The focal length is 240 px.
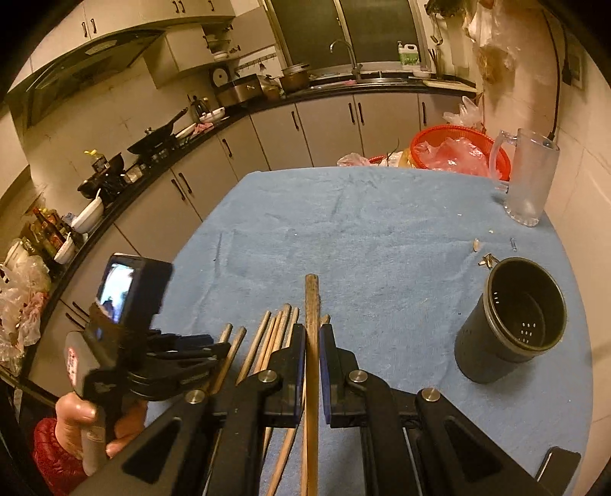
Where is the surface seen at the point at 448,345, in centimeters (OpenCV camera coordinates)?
(14.3, 7.8, 20.3)

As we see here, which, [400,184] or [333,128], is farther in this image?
[333,128]

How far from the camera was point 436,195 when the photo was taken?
0.353 m

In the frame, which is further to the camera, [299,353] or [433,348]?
[433,348]

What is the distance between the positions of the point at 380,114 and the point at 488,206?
1.092 m

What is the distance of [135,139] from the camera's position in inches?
41.21

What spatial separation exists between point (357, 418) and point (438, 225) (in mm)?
319

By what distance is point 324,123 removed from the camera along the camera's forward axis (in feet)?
4.077

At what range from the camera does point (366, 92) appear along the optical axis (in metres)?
0.996

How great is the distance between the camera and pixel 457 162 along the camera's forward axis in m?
0.478

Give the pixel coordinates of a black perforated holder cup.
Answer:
(516, 317)

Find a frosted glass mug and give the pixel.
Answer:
(529,176)

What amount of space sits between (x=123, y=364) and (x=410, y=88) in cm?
144.6

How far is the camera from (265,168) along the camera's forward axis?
1.614 metres

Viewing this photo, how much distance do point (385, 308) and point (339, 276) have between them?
7.3 centimetres

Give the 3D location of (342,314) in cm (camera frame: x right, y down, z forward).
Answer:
(3.7, 5.0, 25.7)

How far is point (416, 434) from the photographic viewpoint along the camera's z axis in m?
0.060

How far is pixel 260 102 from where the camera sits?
1285mm

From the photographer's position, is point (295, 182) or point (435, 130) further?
point (435, 130)

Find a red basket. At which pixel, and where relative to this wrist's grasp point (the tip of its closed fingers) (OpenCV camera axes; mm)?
(458, 151), offset (411, -363, 361)
